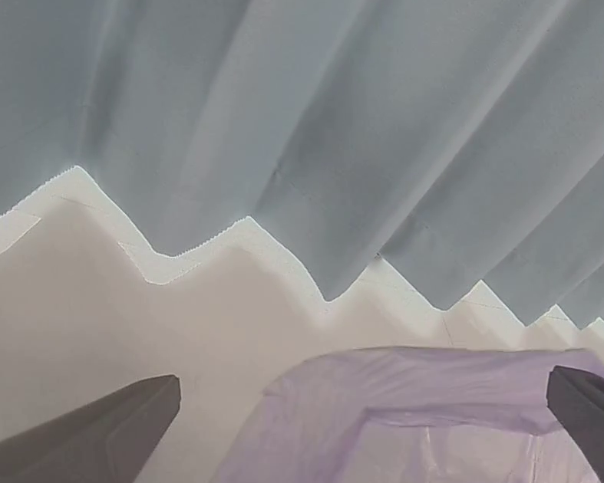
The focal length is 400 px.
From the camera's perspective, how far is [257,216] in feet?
1.664

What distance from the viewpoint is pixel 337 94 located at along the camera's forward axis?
382 mm

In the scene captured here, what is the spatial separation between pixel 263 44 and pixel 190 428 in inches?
13.67

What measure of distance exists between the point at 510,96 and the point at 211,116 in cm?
31.5

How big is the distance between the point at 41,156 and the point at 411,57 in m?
0.384

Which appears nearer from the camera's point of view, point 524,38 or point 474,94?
point 524,38

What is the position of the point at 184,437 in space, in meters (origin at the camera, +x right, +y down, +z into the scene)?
(-0.109, 0.180, 0.347)

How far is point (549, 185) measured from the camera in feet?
1.287

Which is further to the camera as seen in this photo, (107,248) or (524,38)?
(107,248)

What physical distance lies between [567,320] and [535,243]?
11.80 inches

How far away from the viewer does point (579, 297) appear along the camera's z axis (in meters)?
0.645

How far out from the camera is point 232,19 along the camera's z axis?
275 millimetres

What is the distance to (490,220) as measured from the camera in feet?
1.468

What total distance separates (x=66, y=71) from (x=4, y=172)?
0.116m

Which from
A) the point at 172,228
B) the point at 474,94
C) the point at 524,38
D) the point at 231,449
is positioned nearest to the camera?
the point at 524,38

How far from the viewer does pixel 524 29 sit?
0.860 feet

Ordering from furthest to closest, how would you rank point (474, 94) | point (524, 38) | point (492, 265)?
point (492, 265) → point (474, 94) → point (524, 38)

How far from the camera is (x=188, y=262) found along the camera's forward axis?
0.468 metres

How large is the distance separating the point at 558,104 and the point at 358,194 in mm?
241

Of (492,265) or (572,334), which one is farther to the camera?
(572,334)

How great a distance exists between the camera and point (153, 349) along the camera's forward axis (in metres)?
0.386

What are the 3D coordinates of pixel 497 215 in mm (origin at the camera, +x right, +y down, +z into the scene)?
(234, -27, 440)

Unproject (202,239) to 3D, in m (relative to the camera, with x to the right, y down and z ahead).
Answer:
(-0.114, -0.001, 0.456)
